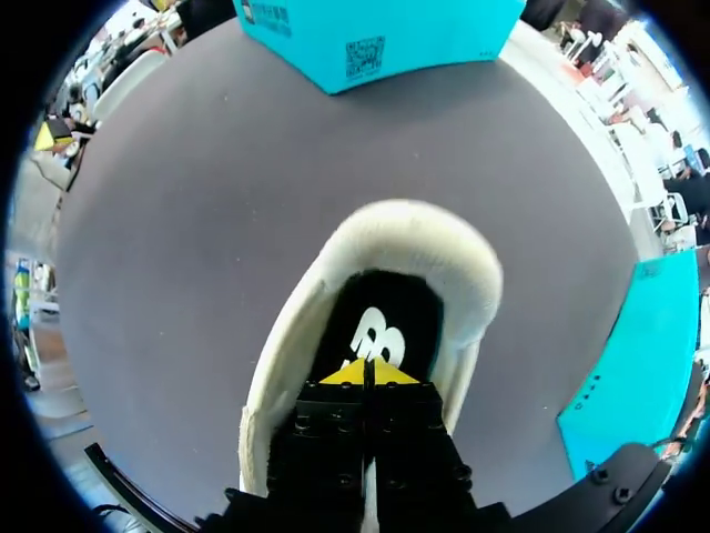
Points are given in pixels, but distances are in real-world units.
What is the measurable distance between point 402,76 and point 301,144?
14.8cm

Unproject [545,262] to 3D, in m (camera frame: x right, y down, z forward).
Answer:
(0.163, -0.010, 0.174)

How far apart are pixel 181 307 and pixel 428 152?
0.822 feet

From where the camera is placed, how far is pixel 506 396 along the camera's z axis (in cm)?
15.6

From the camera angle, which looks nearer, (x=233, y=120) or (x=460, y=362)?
(x=460, y=362)

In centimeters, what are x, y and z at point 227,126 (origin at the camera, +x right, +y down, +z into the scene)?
(-14.7, -15.2, 17.3)

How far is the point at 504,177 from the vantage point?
0.596 feet

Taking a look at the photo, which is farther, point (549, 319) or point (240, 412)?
point (549, 319)

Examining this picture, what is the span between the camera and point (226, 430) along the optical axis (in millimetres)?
138

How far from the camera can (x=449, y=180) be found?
17.6cm

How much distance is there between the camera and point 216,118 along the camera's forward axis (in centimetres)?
17.4

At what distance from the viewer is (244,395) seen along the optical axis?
144 mm

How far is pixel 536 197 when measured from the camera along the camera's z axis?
0.598 feet

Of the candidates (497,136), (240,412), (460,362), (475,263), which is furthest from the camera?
(497,136)

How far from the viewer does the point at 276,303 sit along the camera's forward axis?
0.511 feet

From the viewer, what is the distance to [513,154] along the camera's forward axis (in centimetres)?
18.7

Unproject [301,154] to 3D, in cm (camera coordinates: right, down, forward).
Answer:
(-5.8, -9.9, 17.2)

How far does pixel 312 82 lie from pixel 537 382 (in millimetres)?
378

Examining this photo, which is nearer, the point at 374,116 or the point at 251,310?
the point at 251,310

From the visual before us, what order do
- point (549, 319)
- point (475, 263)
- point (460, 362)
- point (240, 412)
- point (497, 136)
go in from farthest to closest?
point (497, 136), point (549, 319), point (240, 412), point (460, 362), point (475, 263)

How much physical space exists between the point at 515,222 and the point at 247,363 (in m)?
0.249

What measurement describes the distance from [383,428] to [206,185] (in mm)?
224

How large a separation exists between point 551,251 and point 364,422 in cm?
22.1
